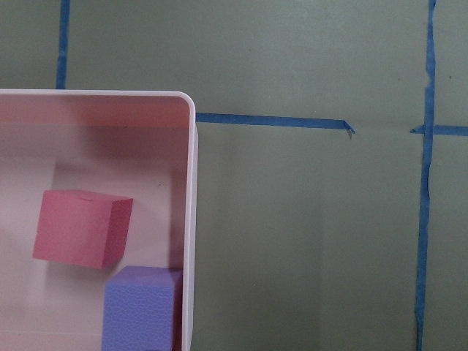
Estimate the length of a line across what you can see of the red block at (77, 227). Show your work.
Physical size: about 8.1 cm
Edges: (39, 221), (126, 235)
Apparent size = sqrt((126 - 39)^2 + (235 - 221)^2) = 88 px
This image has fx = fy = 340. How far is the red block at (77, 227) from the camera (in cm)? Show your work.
Distance from the camera = focal length * physical size / apparent size = 340 * 8.1 / 88 = 31.3 cm
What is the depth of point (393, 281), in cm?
35.8
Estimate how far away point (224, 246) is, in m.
0.360
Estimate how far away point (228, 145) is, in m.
0.363
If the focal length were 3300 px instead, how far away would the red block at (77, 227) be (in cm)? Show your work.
Distance from the camera = focal length * physical size / apparent size = 3300 * 8.1 / 88 = 303.8 cm
